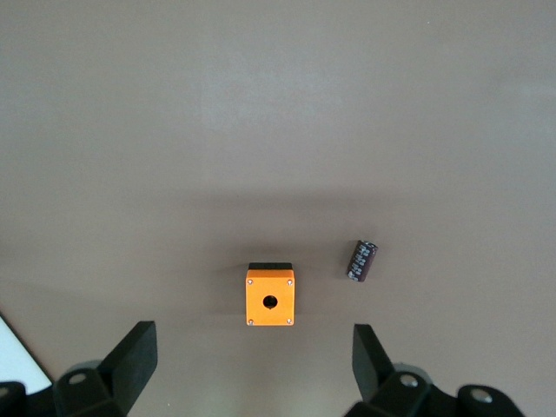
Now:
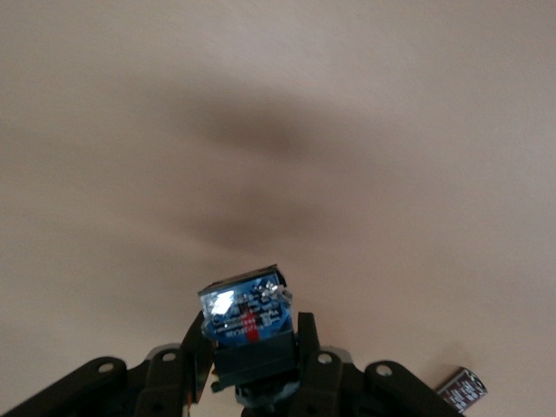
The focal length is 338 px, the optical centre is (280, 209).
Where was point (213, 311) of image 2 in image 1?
moved
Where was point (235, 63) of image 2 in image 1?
[149, 85]
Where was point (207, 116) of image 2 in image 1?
[142, 117]
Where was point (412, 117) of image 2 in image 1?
[251, 84]
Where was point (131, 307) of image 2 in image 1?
[131, 250]
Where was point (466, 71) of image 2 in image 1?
[269, 52]
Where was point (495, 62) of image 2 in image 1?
[282, 42]
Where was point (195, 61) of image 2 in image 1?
[128, 90]
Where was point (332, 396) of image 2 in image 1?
on the gripper
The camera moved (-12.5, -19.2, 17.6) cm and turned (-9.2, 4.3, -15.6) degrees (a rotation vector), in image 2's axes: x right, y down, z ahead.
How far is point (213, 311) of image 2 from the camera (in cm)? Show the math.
Same point in image 1: it moved, so can't triangulate
Depth ≈ 13.2 cm
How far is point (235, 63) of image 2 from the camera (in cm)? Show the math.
Same point in image 1: (149, 85)
Lens distortion: small
Without the rotation = (149, 85) rotated by (9.2, -4.3, 15.6) degrees = (157, -25)
Disparity in y = -25 - 63 = -88 px
Pixels from centre = -25 - 209 = -234 px
Depth = (focal length · move down - pixels from centre · move ahead) / disparity = (338 · (-19.2) - (-234) · 17.6) / (-88) = (-6489.6 - (-4118.4)) / (-88) = -2371.2 / (-88) = 26.9 cm
